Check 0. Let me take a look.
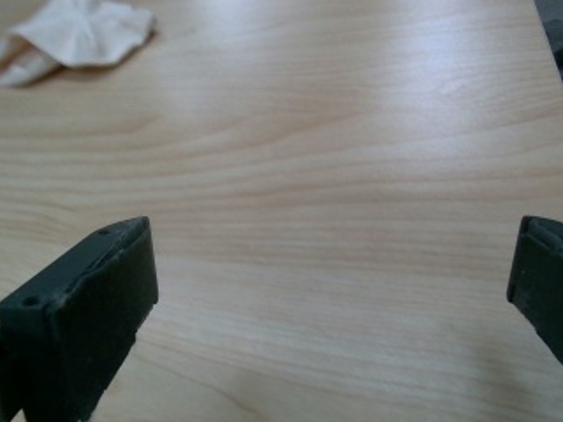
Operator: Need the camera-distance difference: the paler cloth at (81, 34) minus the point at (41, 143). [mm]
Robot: about 82 millimetres
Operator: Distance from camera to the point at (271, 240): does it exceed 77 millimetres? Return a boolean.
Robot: true
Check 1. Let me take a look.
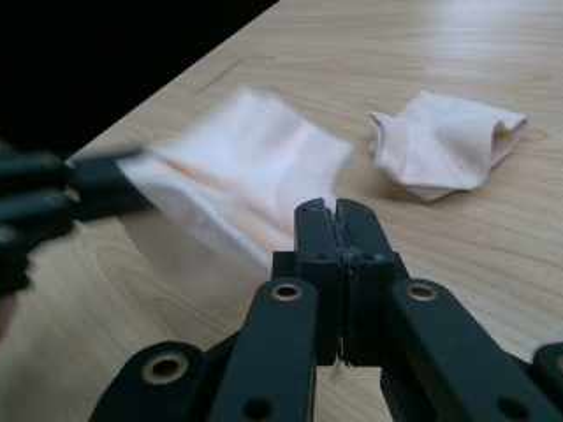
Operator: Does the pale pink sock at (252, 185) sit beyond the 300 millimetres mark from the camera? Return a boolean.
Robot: false
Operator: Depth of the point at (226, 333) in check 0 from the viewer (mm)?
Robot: about 124 millimetres
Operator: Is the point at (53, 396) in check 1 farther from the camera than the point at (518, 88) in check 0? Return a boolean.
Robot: true
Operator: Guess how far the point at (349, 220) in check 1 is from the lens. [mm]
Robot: about 95 millimetres
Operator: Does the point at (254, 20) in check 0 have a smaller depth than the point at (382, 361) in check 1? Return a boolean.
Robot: false
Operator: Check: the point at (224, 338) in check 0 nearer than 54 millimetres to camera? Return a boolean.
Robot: false
